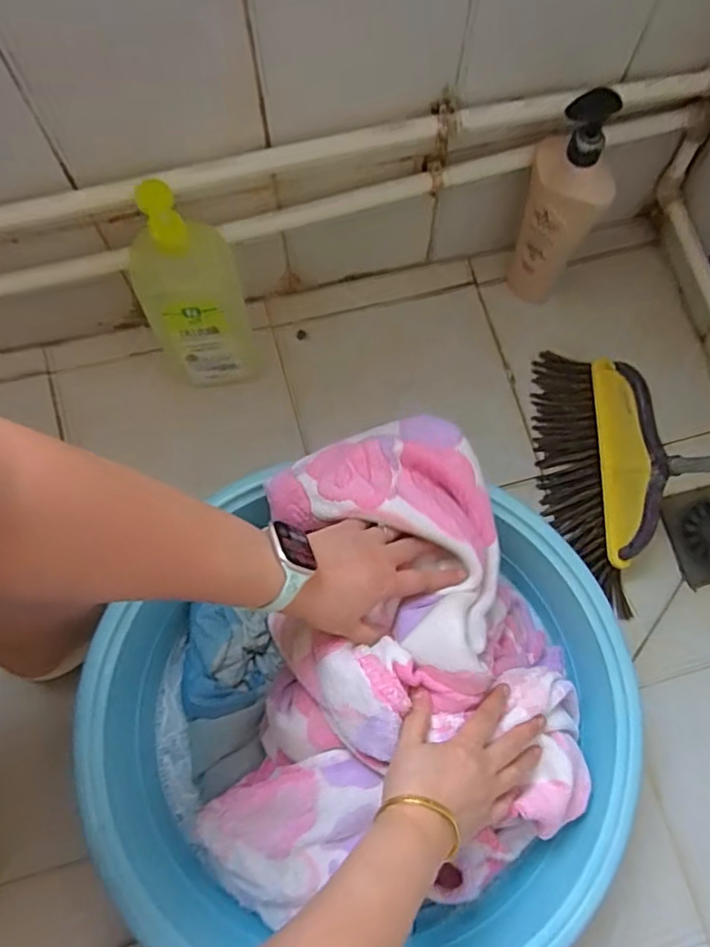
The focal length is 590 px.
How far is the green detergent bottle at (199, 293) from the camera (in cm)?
68.4
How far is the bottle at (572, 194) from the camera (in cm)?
71.6
